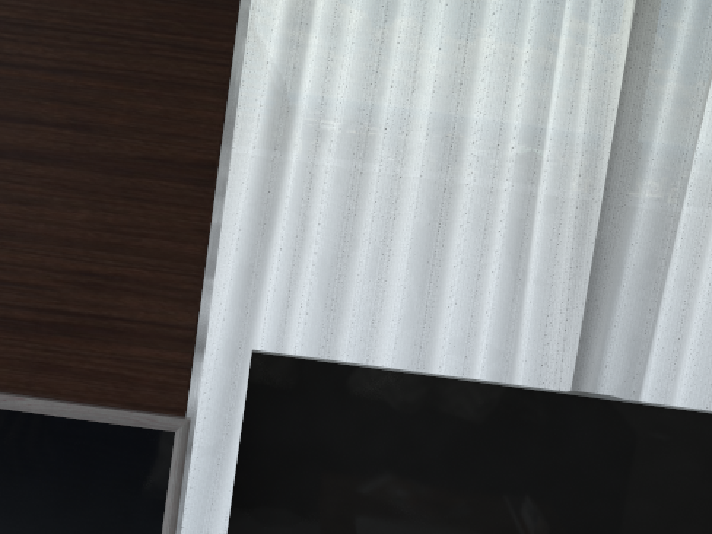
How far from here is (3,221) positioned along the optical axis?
205cm

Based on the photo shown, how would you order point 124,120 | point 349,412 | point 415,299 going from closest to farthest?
1. point 124,120
2. point 349,412
3. point 415,299

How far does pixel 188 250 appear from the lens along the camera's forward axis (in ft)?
6.82

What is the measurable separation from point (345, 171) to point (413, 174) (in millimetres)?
203

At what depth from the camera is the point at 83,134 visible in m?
2.03

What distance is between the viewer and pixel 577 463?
7.69ft

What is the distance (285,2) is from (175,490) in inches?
70.0

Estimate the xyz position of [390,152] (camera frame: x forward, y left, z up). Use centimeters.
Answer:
(359, -9, 32)

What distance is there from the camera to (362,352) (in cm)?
368

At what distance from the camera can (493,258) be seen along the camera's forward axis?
3683 millimetres

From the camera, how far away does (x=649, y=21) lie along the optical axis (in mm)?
3530

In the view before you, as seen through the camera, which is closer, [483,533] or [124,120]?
[124,120]

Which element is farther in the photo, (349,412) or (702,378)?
(702,378)

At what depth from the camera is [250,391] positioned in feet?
7.49

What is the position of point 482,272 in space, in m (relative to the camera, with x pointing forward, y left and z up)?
(3.65, -0.35, -0.01)

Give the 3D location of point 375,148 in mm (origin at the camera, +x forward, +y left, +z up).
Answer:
(3589, -54, 332)

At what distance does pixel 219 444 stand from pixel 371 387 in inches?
57.5

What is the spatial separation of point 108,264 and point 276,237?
157 centimetres

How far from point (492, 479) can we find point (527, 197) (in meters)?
1.39

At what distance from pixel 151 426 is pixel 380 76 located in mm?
1645

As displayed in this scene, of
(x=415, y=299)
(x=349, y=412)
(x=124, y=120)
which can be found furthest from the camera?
(x=415, y=299)

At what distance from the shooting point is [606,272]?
364cm
